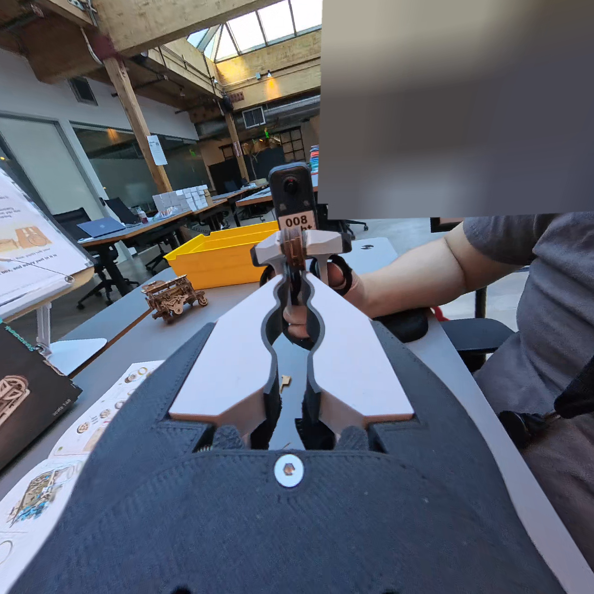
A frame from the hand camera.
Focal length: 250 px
Q1. Depth reading at the point at [325, 265]? In m, please. Leave out the unit.
A1. 0.18

Q2. Is it the point at [36, 320] or the point at [63, 36] that's closer to the camera?
A2. point at [36, 320]

Q3. Would you say the point at [9, 126] sits under 7.6 meters away from the camera?
A3. yep

